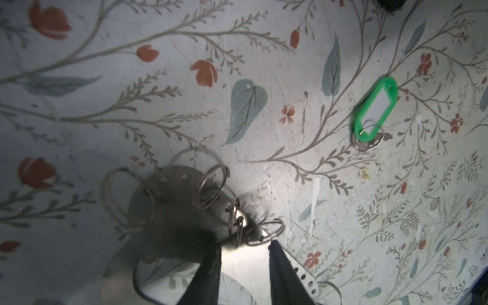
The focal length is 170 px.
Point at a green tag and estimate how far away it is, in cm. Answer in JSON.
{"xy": [380, 102], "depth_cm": 11.8}
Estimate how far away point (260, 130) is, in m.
0.096
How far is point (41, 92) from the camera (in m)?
0.064
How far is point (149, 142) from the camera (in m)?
0.079
